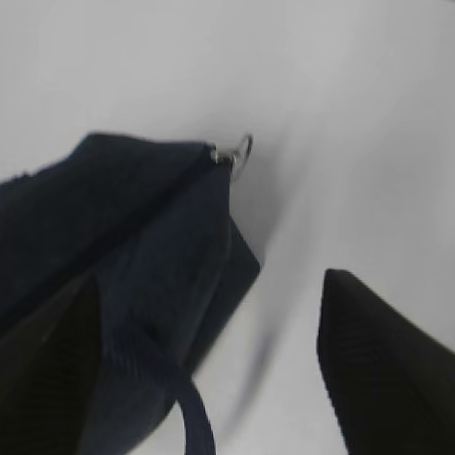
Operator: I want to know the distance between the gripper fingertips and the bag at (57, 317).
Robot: around 0.040 m
